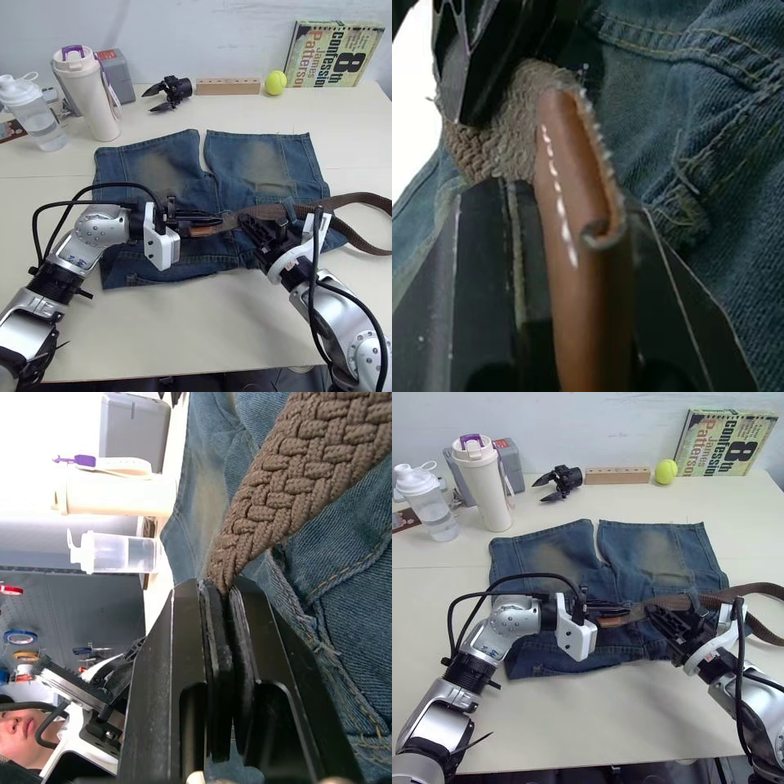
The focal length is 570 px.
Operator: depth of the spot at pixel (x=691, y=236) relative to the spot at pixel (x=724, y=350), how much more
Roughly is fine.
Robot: 100 mm
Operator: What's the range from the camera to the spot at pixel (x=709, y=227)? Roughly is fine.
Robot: 166 mm
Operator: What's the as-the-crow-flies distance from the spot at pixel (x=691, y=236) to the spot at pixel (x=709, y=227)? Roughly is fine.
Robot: 6 mm
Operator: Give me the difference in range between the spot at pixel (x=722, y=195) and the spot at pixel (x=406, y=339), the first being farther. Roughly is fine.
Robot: 102 mm
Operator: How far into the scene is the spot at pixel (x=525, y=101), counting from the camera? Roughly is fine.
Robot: 118 mm
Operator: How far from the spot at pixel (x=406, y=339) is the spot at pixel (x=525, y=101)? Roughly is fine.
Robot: 68 mm
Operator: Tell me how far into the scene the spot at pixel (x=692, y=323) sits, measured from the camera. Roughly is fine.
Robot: 68 mm
